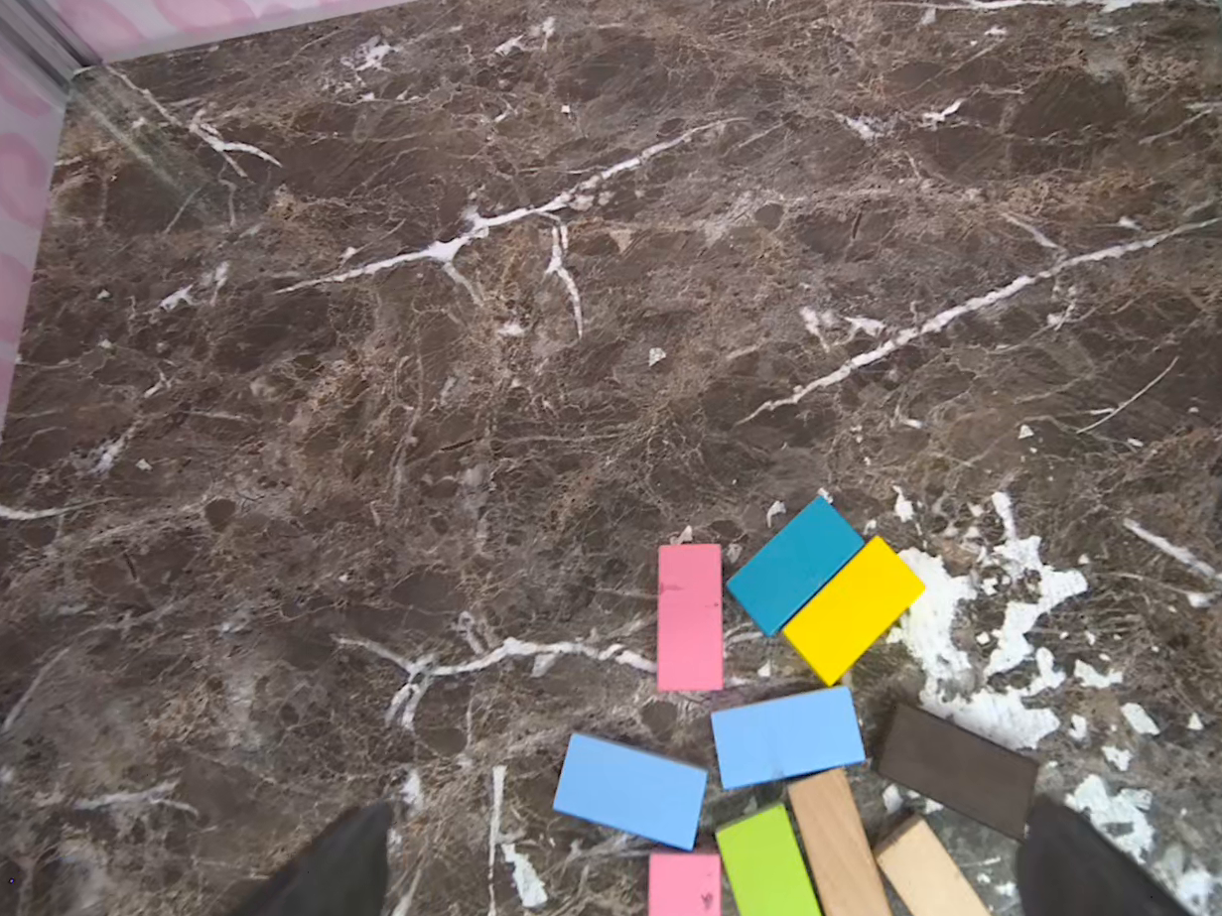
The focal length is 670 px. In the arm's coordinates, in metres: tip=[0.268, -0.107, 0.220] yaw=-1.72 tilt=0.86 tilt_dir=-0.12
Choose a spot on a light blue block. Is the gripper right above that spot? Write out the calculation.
Light blue block: at (780, 739)
Where the gripper would land: (718, 785)
Gap right in the picture: about 0.026 m
Gap up in the picture: about 0.016 m
Picture right, in the arm's axes = (cos(yaw), sin(yaw)) = (cos(-1.72), sin(-1.72)) = (-0.149, -0.989)
Picture up, in the arm's axes = (-sin(yaw), cos(yaw)) = (0.989, -0.149)
Move = gap right * picture right + gap up * picture up = 0.026 * (-0.149, -0.989) + 0.016 * (0.989, -0.149) = (0.012, -0.028) m
New position = tip + move = (0.268, -0.107) + (0.012, -0.028) = (0.280, -0.135) m
Length of the move = sqrt(0.012^2 + (-0.028)^2) = 0.030 m
Lined up (within 0.02 m)? 0.030 >= 0.02, so no
